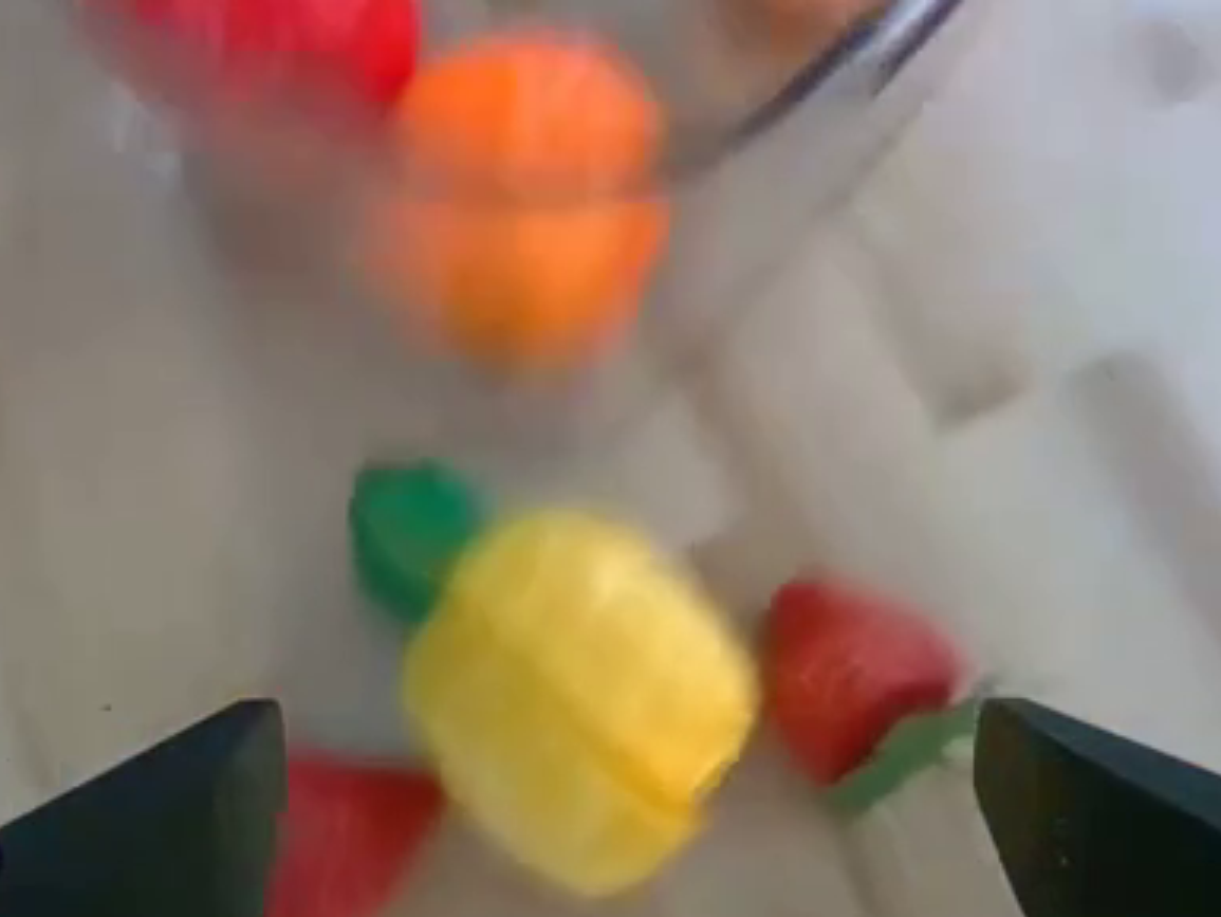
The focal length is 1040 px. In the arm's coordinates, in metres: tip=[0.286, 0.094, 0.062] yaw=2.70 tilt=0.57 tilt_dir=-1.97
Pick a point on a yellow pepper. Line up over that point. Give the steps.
Yellow pepper: pixel (575, 696)
Spot straight below the gripper: (650, 754)
Gap right in the picture ≈ -0.010 m
Gap up in the picture ≈ 0.007 m
Picture right, in the arm's axes = (cos(yaw), sin(yaw)) = (cos(2.70), sin(2.70)) = (-0.904, 0.427)
Picture up, in the arm's axes = (-sin(yaw), cos(yaw)) = (-0.427, -0.904)
Move = gap right × picture right + gap up × picture up = -0.010 × (-0.904, 0.427) + 0.007 × (-0.427, -0.904) = (0.006, -0.011) m
New position = tip + move = (0.286, 0.094) + (0.006, -0.011) = (0.292, 0.083) m
Distance to move = √(0.006² + (-0.011)²) = 0.013 m
Lined up already (within 0.02 m)? 0.013 < 0.02, so yes
